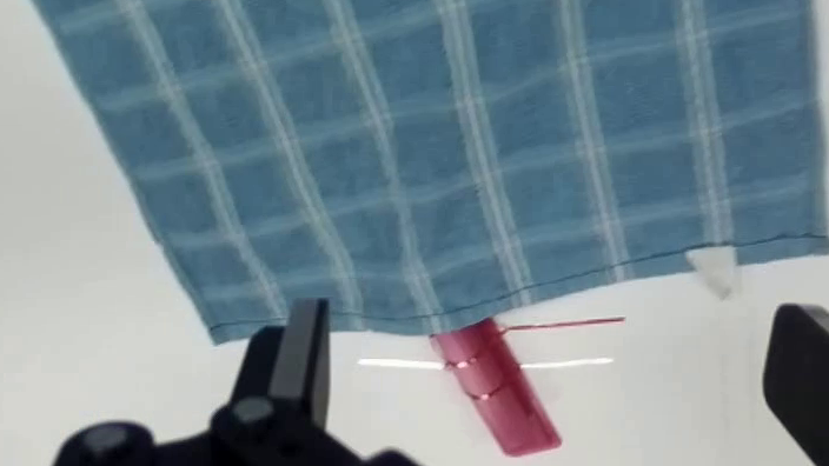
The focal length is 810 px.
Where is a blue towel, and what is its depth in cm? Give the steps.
Pixel: (432, 27)
Edges: (73, 74), (814, 74)
Apparent size = 814 - 73 = 741 px
Physical size ≈ 40.5 cm
Depth = focal length × physical size / apparent size = 810 × 40.5 / 741 = 44.3 cm
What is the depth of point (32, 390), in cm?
63.5
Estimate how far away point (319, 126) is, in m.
0.460
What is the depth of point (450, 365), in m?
0.529
